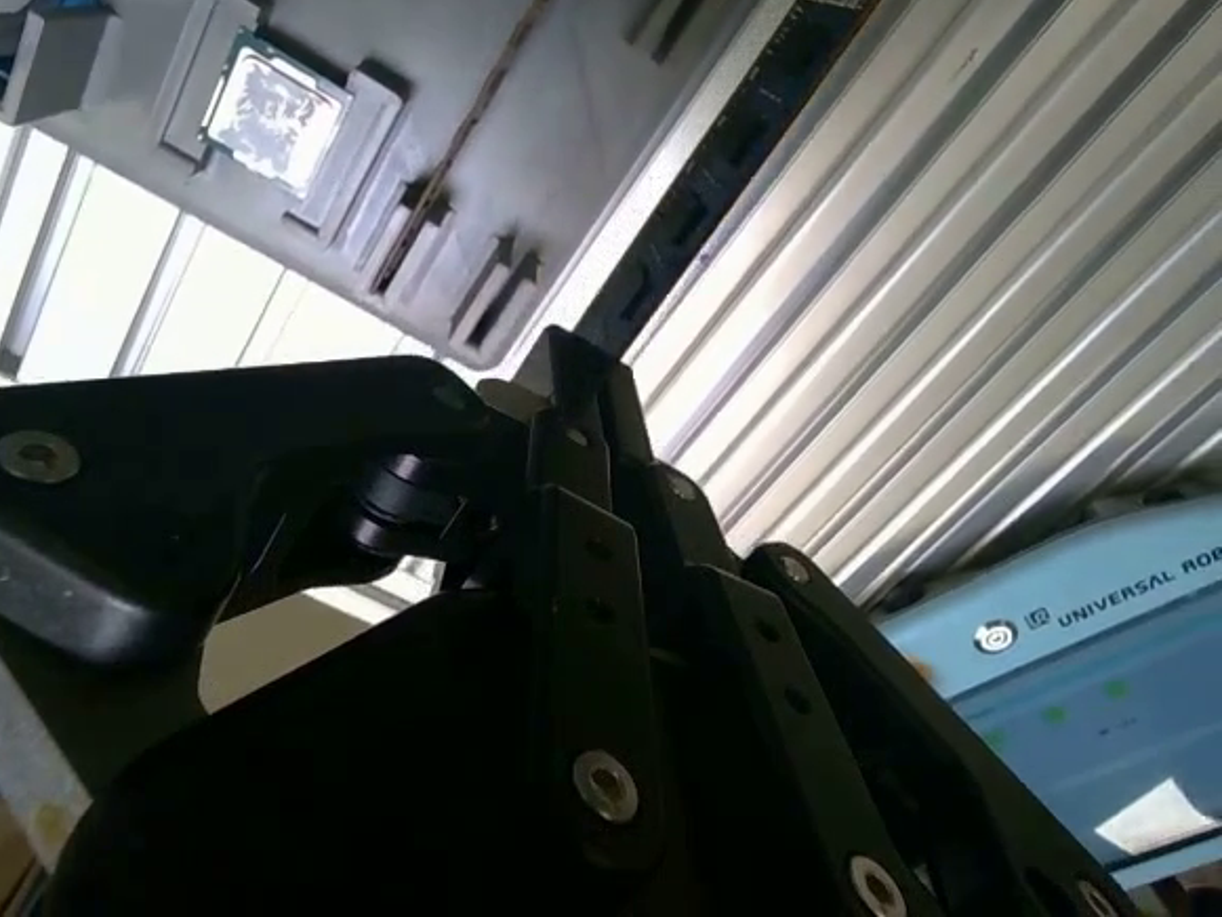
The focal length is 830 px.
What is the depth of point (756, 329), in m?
0.309
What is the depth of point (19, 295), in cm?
30.2
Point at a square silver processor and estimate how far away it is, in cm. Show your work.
Location: (276, 116)
Edge pixels: (220, 87), (328, 146)
Span in the image = √((328 − 220)² + (146 − 87)²) = 123 px
Physical span ≈ 3.6 cm
Depth = focal length × physical span ÷ span in the image = 830 × 3.6 ÷ 123 = 24.3 cm
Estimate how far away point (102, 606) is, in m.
0.065
